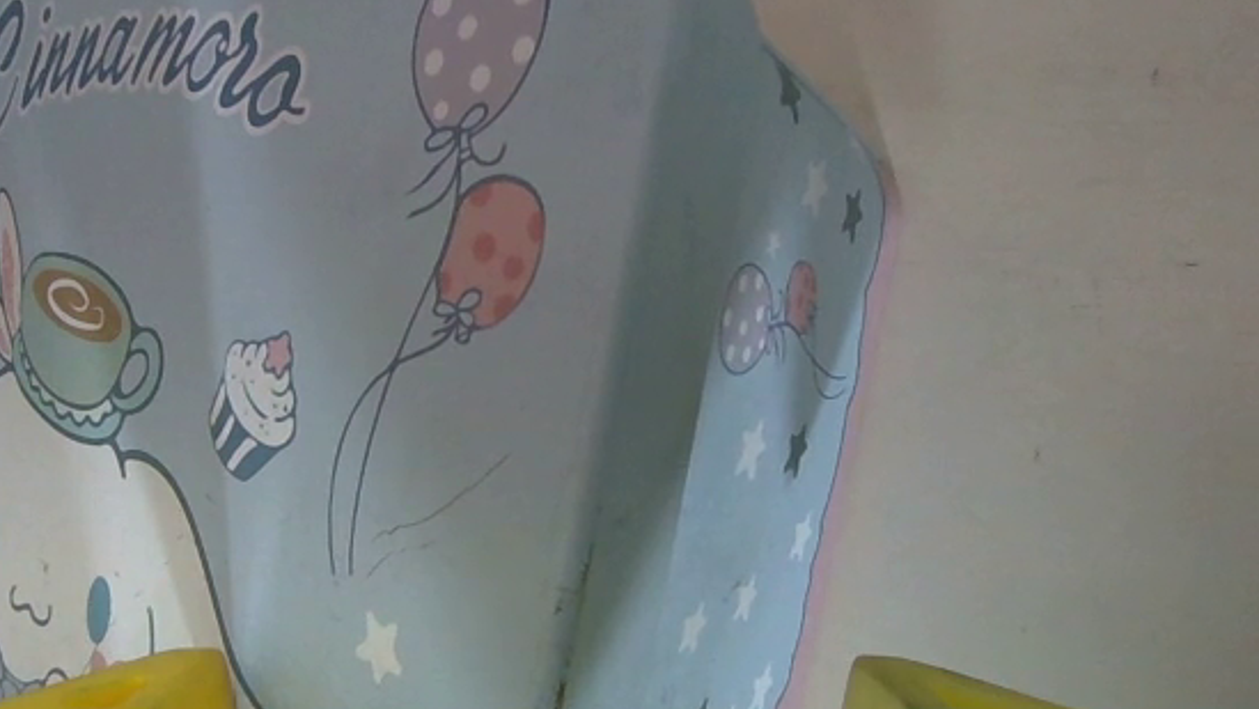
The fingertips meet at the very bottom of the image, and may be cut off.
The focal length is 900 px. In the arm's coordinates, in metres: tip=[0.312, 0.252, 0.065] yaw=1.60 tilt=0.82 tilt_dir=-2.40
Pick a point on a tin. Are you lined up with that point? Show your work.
Tin: at (377, 402)
Going straight down, the gripper lands at: (542, 698)
Offset right in the image ≈ -0.004 m
Offset up in the image ≈ 0.029 m
Image right, in the arm's axes = (cos(yaw), sin(yaw)) = (cos(1.60), sin(1.60)) = (-0.029, 1.000)
Image up, in the arm's axes = (-sin(yaw), cos(yaw)) = (-1.000, -0.029)
Move = offset right * image right + offset up * image up = -0.004 * (-0.029, 1.000) + 0.029 * (-1.000, -0.029) = (-0.029, -0.005) m
New position = tip + move = (0.312, 0.252) + (-0.029, -0.005) = (0.283, 0.247) m
Distance to move = sqrt((-0.029)^2 + (-0.005)^2) = 0.029 m
Lined up (within 0.02 m)? 0.029 >= 0.02, so no
